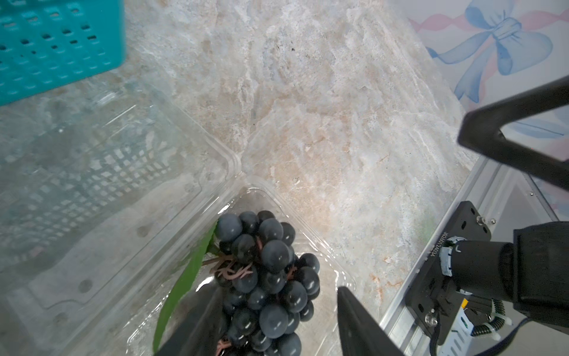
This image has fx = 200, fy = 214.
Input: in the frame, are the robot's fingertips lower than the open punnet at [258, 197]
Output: yes
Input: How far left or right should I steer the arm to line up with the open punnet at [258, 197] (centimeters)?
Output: left 2.3 centimeters
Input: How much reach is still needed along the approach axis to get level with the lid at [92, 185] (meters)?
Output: 0.084 meters
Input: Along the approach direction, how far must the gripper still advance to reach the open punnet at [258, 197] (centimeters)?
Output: 11.9 centimeters
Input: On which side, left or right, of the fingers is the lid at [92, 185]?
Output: left
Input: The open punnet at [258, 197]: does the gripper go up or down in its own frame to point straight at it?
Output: down
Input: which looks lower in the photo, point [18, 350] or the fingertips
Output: point [18, 350]
